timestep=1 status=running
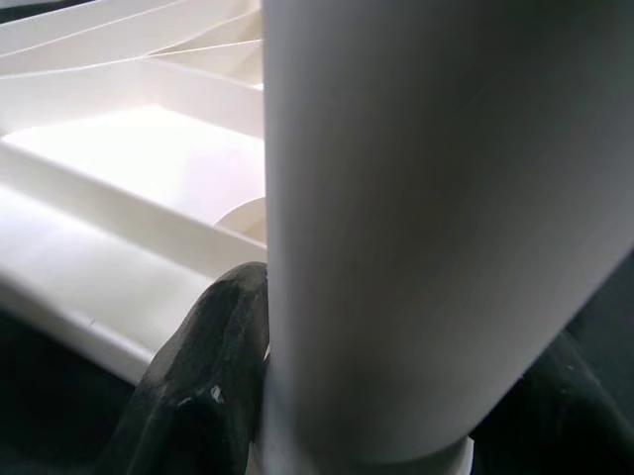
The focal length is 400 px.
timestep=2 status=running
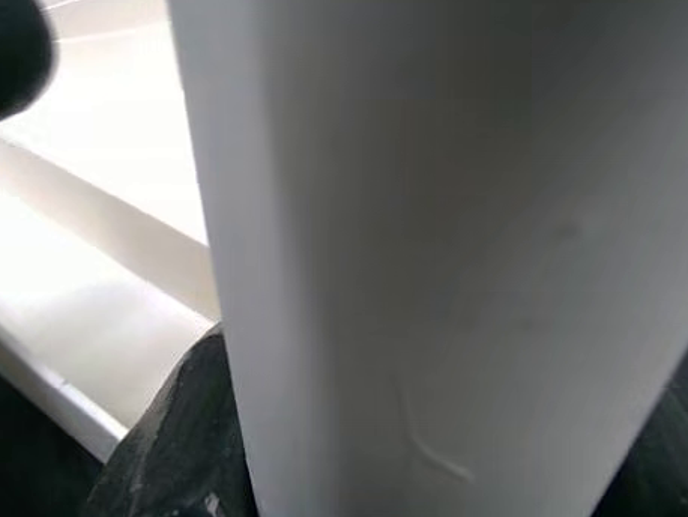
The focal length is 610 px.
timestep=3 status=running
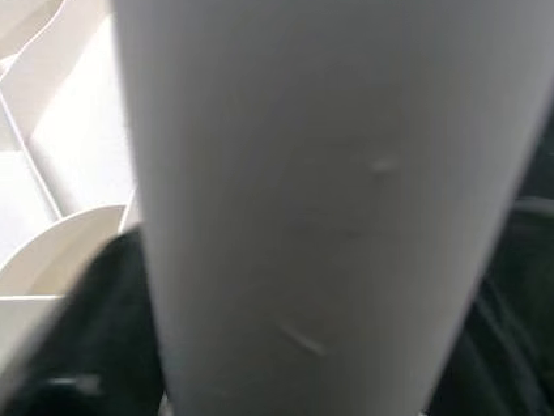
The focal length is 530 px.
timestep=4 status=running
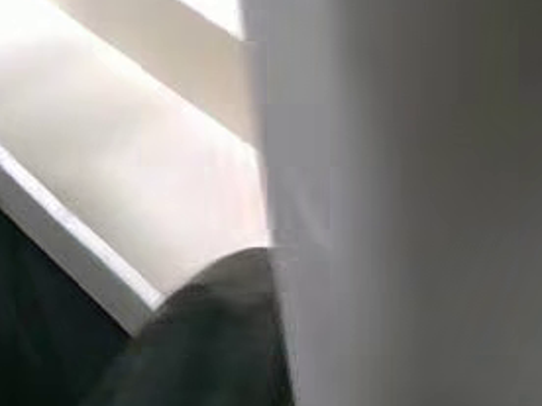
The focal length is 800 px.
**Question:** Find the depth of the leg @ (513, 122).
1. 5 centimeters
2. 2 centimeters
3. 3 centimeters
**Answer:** 1

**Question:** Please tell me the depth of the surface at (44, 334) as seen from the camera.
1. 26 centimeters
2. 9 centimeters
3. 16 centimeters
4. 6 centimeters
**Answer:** 3

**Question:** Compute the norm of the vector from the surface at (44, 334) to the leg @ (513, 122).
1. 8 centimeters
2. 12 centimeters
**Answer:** 2

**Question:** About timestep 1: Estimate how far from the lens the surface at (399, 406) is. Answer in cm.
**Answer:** 5 centimeters

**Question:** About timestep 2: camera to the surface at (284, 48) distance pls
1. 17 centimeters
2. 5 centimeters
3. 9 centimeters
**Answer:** 2

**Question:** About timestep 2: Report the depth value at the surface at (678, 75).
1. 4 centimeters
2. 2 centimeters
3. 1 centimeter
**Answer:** 1

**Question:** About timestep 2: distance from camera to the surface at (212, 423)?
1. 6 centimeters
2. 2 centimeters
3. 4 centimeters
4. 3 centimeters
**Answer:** 1

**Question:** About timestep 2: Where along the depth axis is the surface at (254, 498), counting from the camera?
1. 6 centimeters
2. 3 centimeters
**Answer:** 1

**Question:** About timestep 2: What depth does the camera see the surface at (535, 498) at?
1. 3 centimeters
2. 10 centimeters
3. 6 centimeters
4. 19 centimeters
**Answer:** 3

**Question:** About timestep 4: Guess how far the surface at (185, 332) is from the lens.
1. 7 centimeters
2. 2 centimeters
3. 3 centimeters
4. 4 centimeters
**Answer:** 1

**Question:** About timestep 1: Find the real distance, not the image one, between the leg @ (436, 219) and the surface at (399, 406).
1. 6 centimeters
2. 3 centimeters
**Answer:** 2

